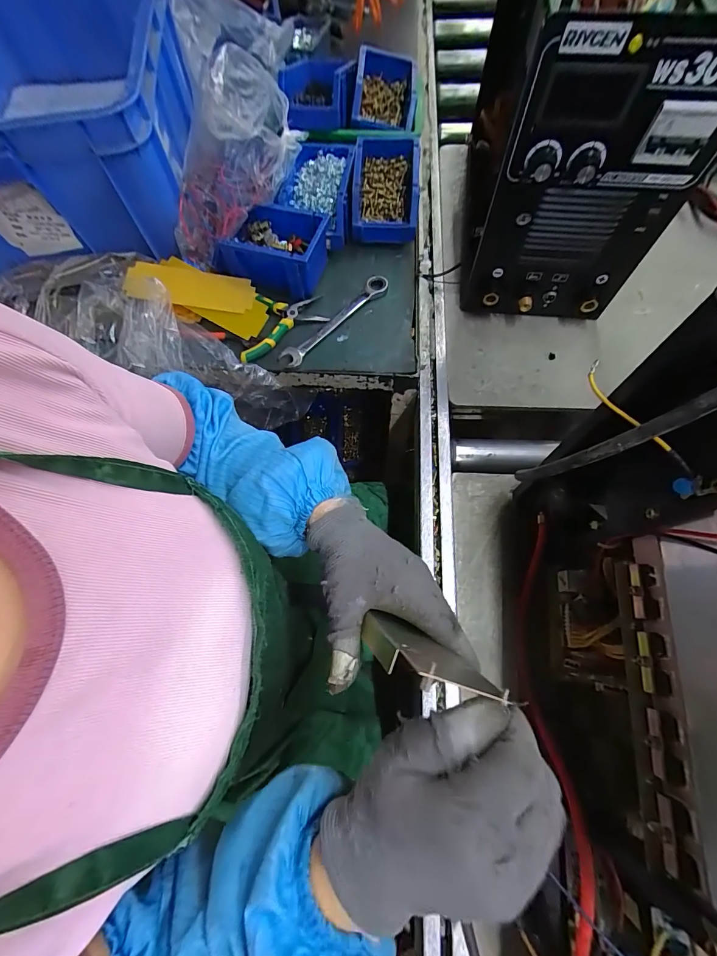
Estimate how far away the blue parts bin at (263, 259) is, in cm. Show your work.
Edge pixels: (214, 253), (327, 253)
True size across the view ≈ 17.3 cm
Size in pixels = 327 − 214 = 113 px
Focal length ≈ 370 px
Depth = focal length × true size / size in pixels = 370 × 17.3 / 113 = 56.6 cm
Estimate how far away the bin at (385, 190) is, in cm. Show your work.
Edge pixels: (386, 137), (384, 245)
True size across the view ≈ 17.7 cm
Size in pixels = √((386 − 384)² + (245 − 137)²) = 108 px
Depth = focal length × true size / size in pixels = 370 × 17.7 / 108 = 60.6 cm
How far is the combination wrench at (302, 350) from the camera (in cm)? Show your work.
Edge pixels: (281, 367), (386, 278)
True size across the view ≈ 20.5 cm
Size in pixels = √((386 − 281)² + (367 − 278)²) = 138 px
Depth = focal length × true size / size in pixels = 370 × 20.5 / 138 = 55.0 cm
